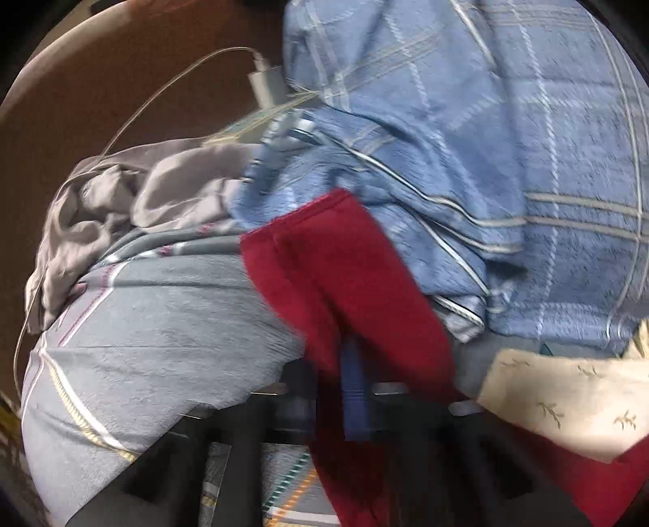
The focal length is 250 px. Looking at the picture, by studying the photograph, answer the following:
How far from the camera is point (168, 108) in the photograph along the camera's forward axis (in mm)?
259

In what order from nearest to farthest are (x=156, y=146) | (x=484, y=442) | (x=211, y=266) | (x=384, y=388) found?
(x=484, y=442) → (x=384, y=388) → (x=211, y=266) → (x=156, y=146)

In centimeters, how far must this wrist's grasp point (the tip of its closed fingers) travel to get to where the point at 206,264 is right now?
9.4

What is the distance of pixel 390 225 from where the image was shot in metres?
0.166

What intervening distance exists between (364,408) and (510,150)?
0.183 metres

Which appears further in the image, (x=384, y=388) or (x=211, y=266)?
(x=211, y=266)

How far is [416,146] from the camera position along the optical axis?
6.93 inches

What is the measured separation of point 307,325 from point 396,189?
0.116 meters

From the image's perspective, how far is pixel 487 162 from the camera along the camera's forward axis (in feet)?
0.457

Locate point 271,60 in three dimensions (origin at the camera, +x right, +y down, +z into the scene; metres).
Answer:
(-0.086, -0.332, 0.280)

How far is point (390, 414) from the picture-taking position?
0.068 metres

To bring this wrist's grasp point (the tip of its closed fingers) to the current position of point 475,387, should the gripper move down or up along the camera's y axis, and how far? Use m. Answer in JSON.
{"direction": "down", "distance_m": 0.053}

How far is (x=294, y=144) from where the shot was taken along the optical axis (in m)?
0.209

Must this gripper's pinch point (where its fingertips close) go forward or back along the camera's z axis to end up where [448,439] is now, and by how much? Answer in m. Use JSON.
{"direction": "back", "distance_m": 0.075}

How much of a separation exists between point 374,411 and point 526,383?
0.145 meters

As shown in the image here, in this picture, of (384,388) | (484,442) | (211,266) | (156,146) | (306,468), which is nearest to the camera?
(484,442)

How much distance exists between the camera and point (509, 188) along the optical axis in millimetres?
135

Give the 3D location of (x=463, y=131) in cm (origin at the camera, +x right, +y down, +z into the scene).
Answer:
(10.4, -10.7, 14.8)

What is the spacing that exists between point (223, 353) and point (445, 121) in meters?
0.232

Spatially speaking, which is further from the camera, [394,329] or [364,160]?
[364,160]

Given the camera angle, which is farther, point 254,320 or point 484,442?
point 254,320

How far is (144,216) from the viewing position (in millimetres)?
189

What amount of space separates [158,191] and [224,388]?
0.636 ft

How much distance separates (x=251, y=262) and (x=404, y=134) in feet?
0.534

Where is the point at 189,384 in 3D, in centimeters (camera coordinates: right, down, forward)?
(-7.7, 6.3, 11.3)

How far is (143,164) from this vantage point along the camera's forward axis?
0.278 meters

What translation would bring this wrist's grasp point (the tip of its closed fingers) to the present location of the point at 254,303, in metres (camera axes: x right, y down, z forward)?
(-0.043, -0.015, 0.015)
